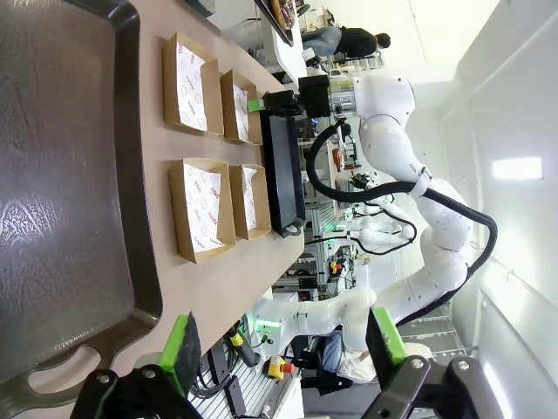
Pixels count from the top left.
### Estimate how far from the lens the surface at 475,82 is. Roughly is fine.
329 cm

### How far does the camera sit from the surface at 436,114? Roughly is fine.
441 cm

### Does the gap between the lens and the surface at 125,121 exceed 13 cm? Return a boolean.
True

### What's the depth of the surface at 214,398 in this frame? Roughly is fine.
71 cm

